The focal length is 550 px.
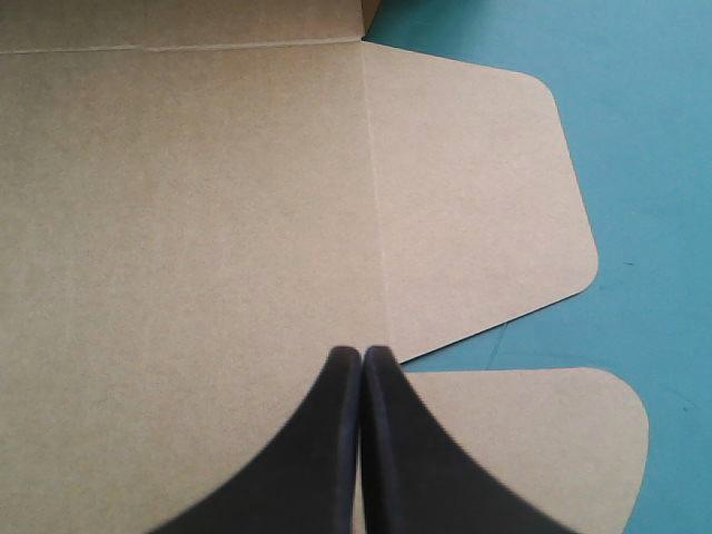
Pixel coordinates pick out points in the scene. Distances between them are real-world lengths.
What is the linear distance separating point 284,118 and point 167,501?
172 millimetres

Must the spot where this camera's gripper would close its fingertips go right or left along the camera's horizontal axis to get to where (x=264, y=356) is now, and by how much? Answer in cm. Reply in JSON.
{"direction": "left", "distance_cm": 3.8}

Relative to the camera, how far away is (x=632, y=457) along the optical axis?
0.21m

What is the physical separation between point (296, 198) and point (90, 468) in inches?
5.23

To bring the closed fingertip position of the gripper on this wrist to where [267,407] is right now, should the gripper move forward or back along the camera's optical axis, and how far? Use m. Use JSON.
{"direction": "forward", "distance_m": 0.090}

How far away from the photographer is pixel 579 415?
0.22m

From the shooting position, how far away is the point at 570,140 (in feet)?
0.90

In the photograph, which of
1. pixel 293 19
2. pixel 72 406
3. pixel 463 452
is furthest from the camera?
pixel 293 19

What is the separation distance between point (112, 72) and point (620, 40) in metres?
0.27

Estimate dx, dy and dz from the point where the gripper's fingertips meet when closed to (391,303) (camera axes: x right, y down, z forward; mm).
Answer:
(14, -6, 111)

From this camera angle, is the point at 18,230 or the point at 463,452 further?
the point at 18,230

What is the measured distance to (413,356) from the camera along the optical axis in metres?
0.23

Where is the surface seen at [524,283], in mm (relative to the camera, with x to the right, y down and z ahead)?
(74, 18, 241)

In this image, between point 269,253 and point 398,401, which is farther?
point 269,253

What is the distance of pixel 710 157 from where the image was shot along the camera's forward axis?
0.27m

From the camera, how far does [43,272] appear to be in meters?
0.23

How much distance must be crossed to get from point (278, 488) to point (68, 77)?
0.875ft

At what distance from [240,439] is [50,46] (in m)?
0.22

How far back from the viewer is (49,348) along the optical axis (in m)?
0.22

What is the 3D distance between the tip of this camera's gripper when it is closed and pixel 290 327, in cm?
10.8

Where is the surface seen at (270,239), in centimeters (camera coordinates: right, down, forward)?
(-3.7, -0.1, 24.2)

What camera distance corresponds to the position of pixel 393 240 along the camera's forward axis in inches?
9.68

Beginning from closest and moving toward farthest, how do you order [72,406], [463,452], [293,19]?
[463,452] → [72,406] → [293,19]

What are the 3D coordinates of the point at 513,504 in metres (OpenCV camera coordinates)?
(0.019, 0.031, 0.065)

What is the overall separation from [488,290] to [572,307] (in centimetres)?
3.6

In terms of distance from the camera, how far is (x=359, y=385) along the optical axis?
9.9 centimetres
